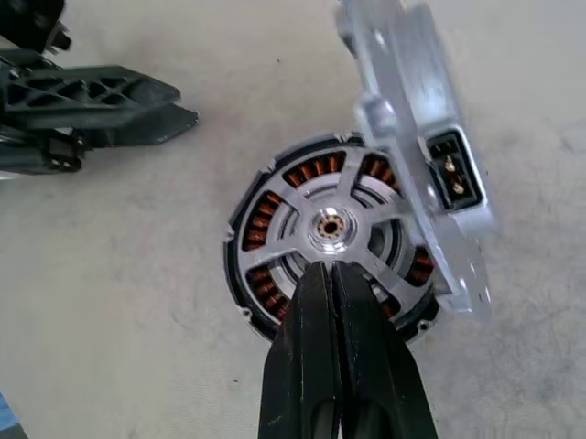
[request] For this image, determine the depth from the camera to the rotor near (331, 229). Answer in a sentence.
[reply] The rotor near (331, 229) lies at roughly 11.6 centimeters from the camera.
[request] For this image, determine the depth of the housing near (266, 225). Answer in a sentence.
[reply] The housing near (266, 225) lies at roughly 12.2 centimeters from the camera.
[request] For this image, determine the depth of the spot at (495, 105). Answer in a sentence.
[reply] The spot at (495, 105) lies at roughly 16.1 centimeters from the camera.
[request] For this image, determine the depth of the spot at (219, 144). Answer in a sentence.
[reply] The spot at (219, 144) lies at roughly 19.7 centimeters from the camera.
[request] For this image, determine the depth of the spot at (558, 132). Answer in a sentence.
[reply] The spot at (558, 132) lies at roughly 14.9 centimeters from the camera.
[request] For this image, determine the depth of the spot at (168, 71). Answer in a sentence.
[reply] The spot at (168, 71) lies at roughly 23.0 centimeters from the camera.
